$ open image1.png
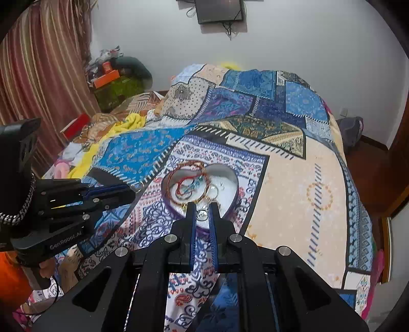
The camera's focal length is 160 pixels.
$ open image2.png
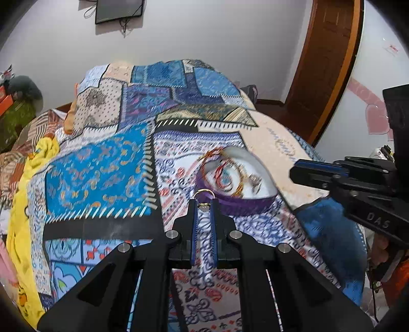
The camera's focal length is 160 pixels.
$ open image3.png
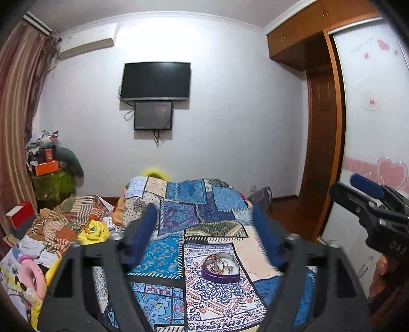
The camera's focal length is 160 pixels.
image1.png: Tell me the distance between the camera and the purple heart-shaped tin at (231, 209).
175 mm
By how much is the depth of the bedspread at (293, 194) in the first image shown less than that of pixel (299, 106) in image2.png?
1480 mm
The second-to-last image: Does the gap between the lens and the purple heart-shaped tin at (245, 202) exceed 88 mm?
yes
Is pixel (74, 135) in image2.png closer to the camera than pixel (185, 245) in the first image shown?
no
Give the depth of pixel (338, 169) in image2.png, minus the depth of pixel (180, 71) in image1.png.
-1328 mm
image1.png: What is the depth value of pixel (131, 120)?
660 mm
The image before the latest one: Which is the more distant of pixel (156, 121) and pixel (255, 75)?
pixel (255, 75)
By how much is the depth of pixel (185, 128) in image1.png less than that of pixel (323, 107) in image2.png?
949 mm
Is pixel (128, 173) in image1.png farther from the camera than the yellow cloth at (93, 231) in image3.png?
no
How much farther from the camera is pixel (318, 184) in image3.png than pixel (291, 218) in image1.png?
1532 mm
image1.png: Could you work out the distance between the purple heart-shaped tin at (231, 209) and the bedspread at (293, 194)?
114 mm
